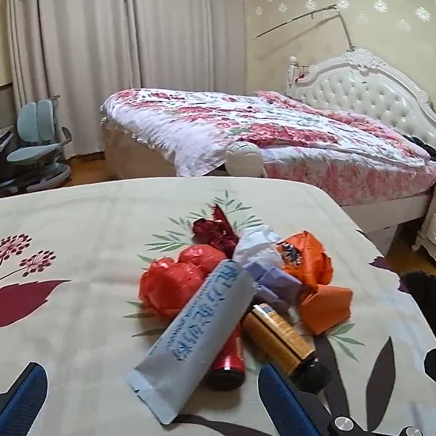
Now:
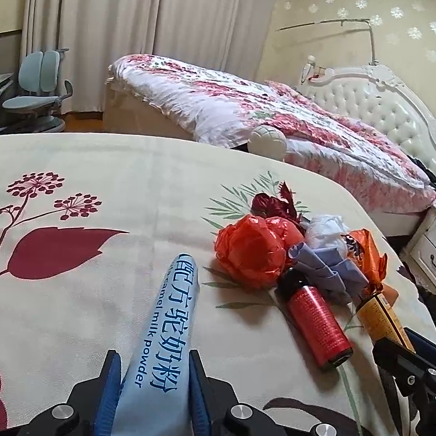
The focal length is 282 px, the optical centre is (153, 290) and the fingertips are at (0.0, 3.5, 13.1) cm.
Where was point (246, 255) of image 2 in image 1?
[158, 288]
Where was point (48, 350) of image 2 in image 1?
[1, 377]
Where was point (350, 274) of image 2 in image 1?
[279, 283]
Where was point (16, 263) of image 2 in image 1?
out of view
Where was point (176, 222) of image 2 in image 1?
[114, 263]
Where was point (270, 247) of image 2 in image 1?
[177, 279]
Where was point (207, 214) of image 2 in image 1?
[144, 250]
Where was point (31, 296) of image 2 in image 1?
out of view
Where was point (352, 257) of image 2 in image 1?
[287, 264]
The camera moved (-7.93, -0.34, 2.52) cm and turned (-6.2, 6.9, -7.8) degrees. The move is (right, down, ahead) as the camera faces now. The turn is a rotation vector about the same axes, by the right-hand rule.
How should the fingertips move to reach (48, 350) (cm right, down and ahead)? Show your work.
In image 1: (1, 377)
Lens distortion: too large to triangulate
Estimated depth ≈ 13.5 cm
Right of the camera ≈ -5.4 cm
Down from the camera ≈ 3.1 cm
Offset = (right, down, depth) - fingertips = (-5.4, 3.1, 13.5) - (0.0, 3.5, 13.1) = (-5.4, -0.4, 0.4) cm
Would the fingertips close on that exact spot? no
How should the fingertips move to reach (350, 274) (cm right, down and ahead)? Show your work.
In image 1: (279, 283)
Lens distortion: too large to triangulate
Estimated depth ≈ 16.7 cm
Right of the camera ≈ 14.1 cm
Down from the camera ≈ -1.1 cm
Offset = (right, down, depth) - fingertips = (14.1, -1.1, 16.7) - (0.0, 3.5, 13.1) = (14.1, -4.6, 3.6) cm
Would the fingertips close on that exact spot? no
